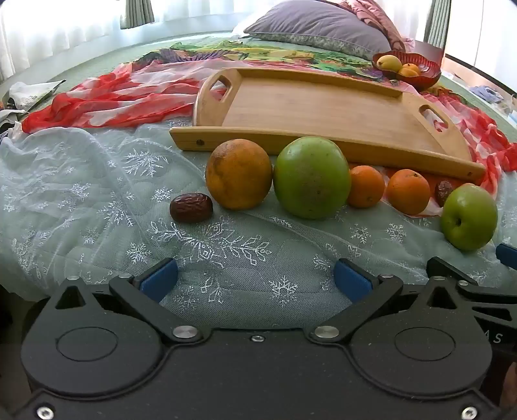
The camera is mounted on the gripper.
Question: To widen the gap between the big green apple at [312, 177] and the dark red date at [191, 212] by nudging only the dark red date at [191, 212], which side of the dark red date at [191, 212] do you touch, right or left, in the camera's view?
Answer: right

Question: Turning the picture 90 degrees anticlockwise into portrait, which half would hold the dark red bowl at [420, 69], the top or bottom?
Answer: top

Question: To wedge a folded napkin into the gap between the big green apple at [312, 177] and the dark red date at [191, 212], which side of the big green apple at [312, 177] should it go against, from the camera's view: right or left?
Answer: left

